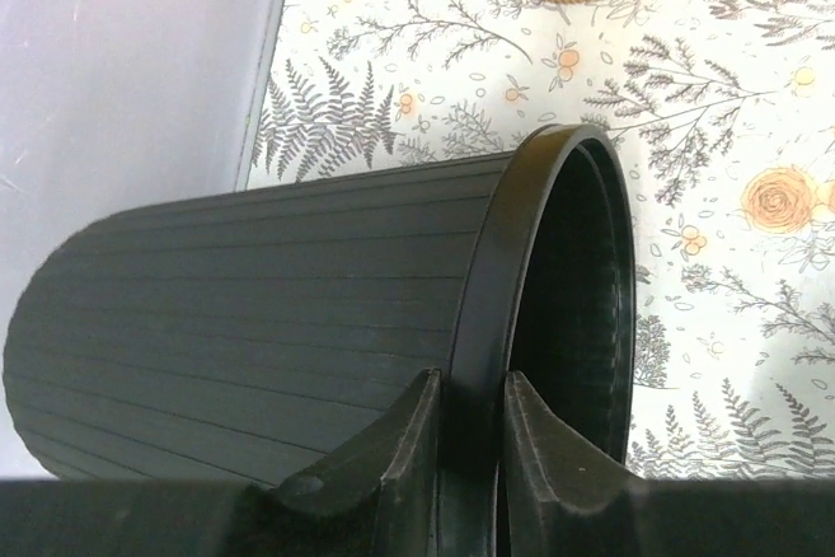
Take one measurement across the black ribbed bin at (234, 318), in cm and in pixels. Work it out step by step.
Physical size: about 31.8 cm
Edges: (4, 371), (632, 287)
Apparent size = sqrt((632 - 4)^2 + (371 - 287)^2) = 634 px
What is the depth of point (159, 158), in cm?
41.0
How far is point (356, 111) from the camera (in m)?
0.403
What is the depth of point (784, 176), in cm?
31.7
